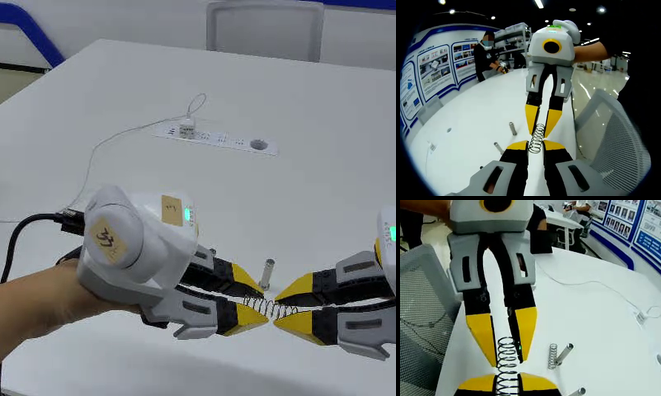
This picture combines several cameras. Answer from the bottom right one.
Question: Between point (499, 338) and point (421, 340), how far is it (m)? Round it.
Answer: About 0.16 m

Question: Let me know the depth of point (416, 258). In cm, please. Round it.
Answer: About 23 cm

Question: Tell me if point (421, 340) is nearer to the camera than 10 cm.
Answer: No

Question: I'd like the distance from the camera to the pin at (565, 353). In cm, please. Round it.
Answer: About 26 cm

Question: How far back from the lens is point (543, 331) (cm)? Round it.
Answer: About 34 cm

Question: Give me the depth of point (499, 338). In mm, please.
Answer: About 300 mm

